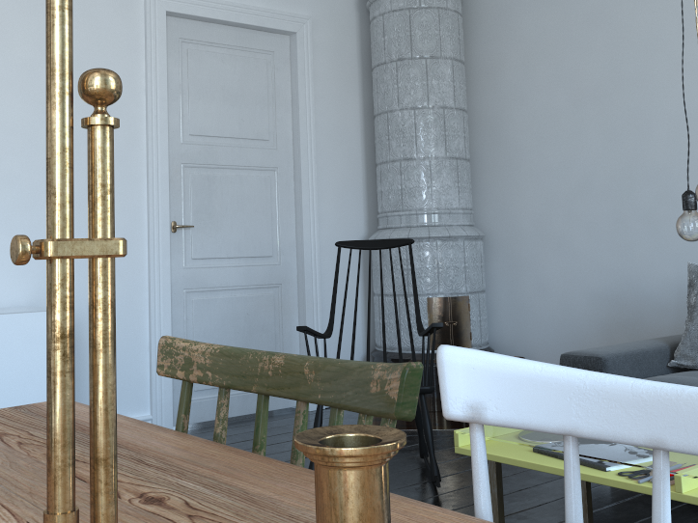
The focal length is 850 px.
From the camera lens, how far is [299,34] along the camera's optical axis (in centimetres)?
527

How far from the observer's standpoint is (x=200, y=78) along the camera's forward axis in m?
4.90

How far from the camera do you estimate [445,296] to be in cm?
516

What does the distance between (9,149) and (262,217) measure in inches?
62.3

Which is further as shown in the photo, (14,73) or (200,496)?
(14,73)

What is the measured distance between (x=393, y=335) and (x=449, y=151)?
118 cm

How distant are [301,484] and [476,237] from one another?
15.1 feet

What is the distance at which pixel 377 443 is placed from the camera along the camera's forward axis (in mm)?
241

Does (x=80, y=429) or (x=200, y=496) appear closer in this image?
(x=200, y=496)

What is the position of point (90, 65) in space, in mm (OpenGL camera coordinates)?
(-1383, 1045, -4405)

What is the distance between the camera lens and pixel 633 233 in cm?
474

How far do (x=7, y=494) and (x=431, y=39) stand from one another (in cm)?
475

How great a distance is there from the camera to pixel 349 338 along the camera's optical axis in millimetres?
5518

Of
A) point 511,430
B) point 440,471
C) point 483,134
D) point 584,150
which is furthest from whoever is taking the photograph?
point 511,430

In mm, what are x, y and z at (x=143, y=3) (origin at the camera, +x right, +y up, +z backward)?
(-1154, 1446, -4607)

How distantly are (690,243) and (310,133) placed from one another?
2278mm

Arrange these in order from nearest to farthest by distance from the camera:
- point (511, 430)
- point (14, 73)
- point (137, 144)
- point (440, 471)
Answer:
point (440, 471)
point (14, 73)
point (137, 144)
point (511, 430)

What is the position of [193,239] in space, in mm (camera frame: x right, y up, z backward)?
(-892, 125, -4858)

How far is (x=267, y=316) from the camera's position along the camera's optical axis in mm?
5181

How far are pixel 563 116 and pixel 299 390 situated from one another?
4.40 meters

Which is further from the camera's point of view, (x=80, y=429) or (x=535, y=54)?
(x=535, y=54)

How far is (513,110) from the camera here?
5330 millimetres

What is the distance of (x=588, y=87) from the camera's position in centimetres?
490
